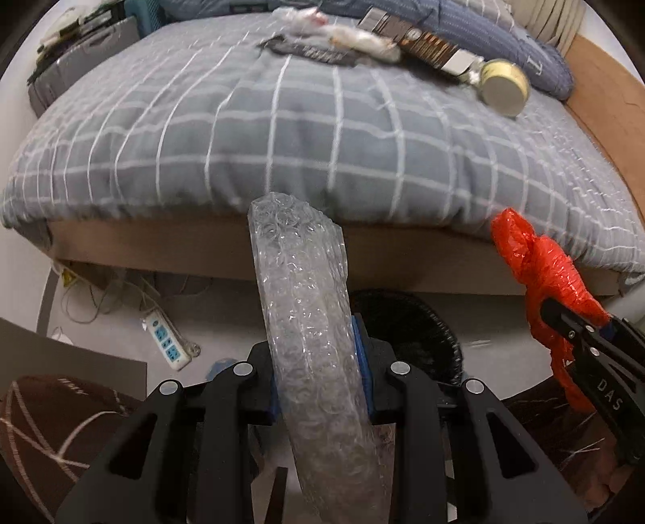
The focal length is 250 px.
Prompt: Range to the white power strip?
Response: 52.3 cm

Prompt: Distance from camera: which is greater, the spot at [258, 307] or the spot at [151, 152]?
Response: The spot at [258, 307]

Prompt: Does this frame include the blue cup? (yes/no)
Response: No

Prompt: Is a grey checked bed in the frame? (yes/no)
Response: Yes

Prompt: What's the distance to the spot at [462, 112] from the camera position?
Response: 18.7 cm

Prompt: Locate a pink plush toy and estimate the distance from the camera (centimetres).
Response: Not found

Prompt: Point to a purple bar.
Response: No purple bar in this image

